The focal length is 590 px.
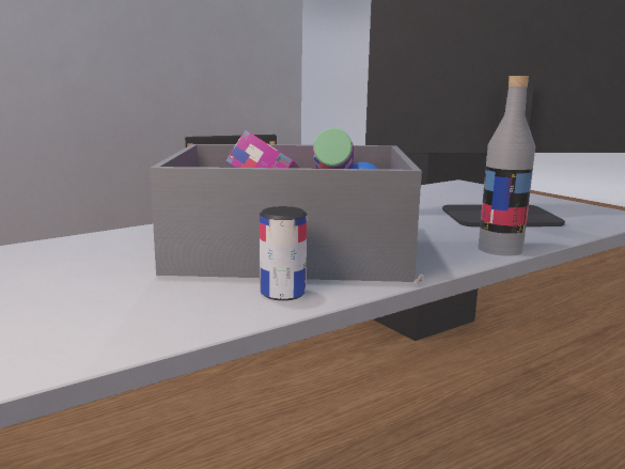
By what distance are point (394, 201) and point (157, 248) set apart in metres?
0.368

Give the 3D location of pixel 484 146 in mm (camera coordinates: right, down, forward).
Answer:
(363, -185, 1271)

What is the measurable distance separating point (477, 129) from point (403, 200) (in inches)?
18.66

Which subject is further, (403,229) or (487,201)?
(487,201)

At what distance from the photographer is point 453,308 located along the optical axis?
2.695 m

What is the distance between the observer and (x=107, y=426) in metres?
1.903

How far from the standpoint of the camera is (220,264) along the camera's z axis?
35.55 inches

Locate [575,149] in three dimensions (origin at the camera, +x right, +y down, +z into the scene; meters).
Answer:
(0.555, -0.181, 1.286)

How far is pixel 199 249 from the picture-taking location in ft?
2.943

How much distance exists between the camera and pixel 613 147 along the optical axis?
1291 mm

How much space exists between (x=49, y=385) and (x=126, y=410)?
1.533m

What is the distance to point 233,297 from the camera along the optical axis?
32.57 inches

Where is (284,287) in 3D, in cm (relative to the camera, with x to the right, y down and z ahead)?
(-3.9, 7.4, 81.0)

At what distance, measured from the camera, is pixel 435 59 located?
1216mm

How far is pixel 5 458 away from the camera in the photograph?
1725mm

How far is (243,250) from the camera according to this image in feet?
2.941

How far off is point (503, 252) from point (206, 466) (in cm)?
115.1

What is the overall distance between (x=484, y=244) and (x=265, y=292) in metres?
0.443

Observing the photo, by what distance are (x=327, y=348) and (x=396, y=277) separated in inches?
65.01
